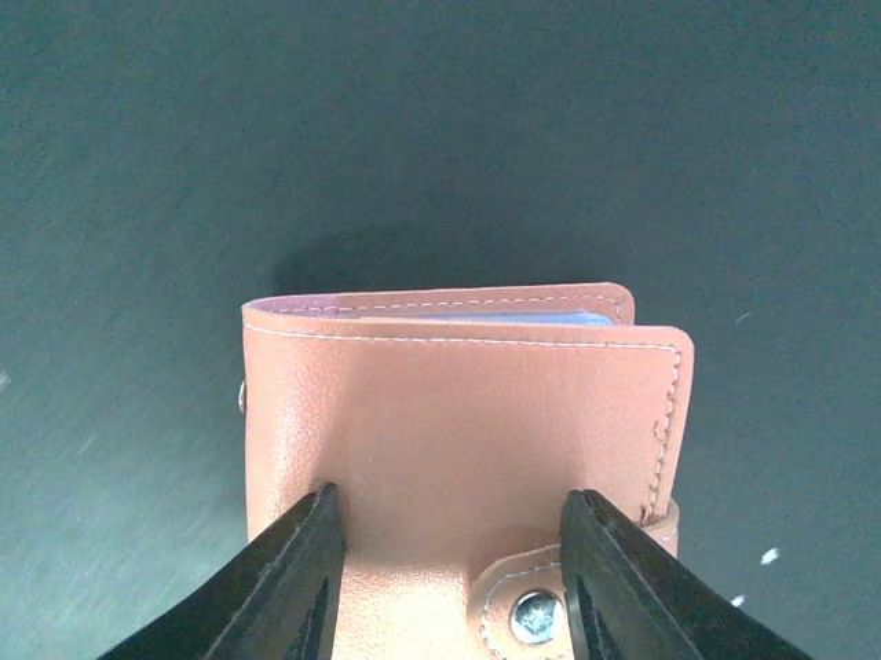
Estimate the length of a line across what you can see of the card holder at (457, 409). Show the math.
Actual size ≈ 7.6 cm
Opposite edges: (246, 477), (674, 469)
Size in the image = √((674 − 246)² + (477 − 469)²) = 428 px
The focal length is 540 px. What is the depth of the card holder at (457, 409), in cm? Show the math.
Distance from the camera = focal length × actual size ÷ size in the image = 540 × 7.6 ÷ 428 = 9.6 cm
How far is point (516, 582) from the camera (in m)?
0.091
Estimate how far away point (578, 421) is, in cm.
9.2
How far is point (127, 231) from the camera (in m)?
0.096
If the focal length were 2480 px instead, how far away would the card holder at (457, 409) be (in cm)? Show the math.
Distance from the camera = focal length × actual size ÷ size in the image = 2480 × 7.6 ÷ 428 = 44.0 cm
